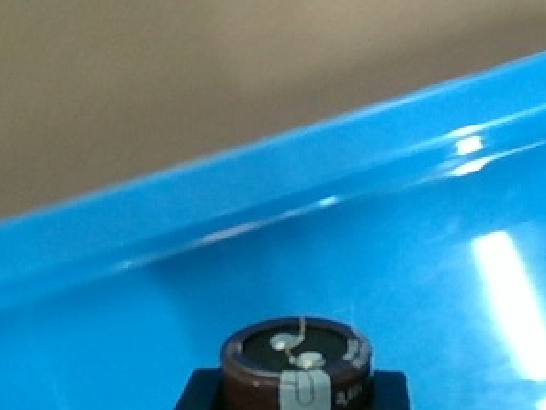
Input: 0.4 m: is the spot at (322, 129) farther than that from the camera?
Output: no
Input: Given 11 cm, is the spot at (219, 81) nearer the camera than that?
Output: no
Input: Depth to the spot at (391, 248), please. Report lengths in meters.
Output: ~0.21 m
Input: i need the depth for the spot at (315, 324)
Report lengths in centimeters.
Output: ~16 cm
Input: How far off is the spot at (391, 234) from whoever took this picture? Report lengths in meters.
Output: ~0.21 m
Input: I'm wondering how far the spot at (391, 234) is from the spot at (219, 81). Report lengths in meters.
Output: ~0.06 m
